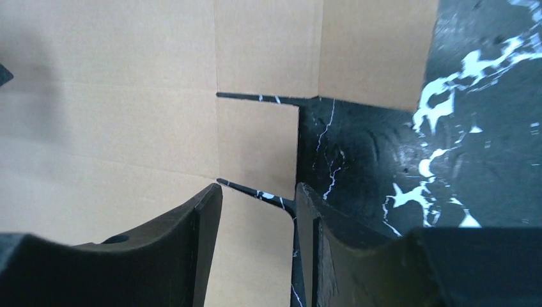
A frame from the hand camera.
Operator: State the distance between the gripper fingertips and the cardboard at <123, 135>. (in centimeters) Round it. Spell it out.
Robot: thirteen centimetres
